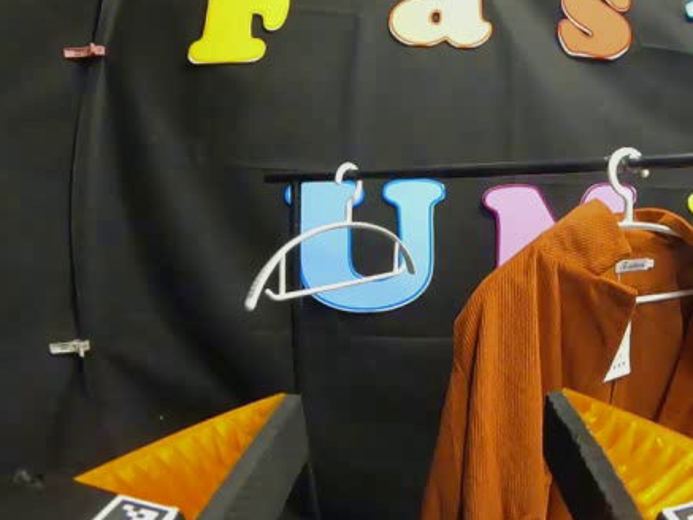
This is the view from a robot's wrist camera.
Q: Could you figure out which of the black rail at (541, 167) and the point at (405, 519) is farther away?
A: point at (405, 519)
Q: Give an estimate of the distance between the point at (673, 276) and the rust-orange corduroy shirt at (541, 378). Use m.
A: 0.236
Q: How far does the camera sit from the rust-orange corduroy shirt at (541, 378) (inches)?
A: 20.8
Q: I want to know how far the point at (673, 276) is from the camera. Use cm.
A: 55.7
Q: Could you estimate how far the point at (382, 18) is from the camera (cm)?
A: 105.9
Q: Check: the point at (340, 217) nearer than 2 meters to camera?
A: Yes
